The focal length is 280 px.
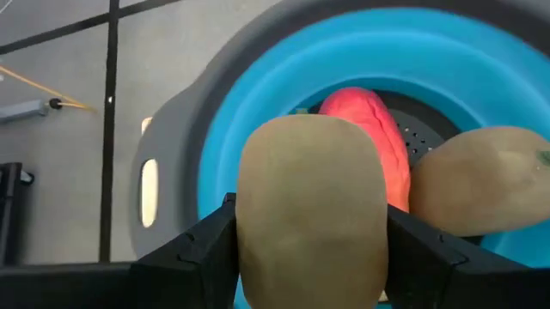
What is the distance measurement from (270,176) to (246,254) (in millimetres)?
25

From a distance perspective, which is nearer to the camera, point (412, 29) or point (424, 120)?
point (412, 29)

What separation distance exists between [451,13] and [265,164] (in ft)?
0.415

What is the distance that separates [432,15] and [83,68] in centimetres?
181.6

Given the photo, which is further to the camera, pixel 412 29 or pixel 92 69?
pixel 92 69

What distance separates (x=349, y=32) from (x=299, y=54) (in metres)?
0.030

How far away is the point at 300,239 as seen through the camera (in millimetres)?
78

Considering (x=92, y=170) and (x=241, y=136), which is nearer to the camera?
(x=241, y=136)

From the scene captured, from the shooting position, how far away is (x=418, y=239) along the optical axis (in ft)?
0.228

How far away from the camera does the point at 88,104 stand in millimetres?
1437

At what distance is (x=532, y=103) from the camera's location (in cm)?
13.2

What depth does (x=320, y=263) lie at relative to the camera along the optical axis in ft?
0.254

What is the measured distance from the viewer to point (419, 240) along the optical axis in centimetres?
6.9

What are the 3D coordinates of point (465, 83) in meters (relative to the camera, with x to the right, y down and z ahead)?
(0.103, -0.040, 0.151)

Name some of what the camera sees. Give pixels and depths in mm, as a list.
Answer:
- olive-green oval fruit [311, 210]: 78 mm

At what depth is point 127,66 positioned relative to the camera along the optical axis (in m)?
1.439

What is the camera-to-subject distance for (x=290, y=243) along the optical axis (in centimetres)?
7.8

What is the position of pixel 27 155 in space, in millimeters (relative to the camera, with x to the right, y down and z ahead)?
(-1332, -8, 1466)
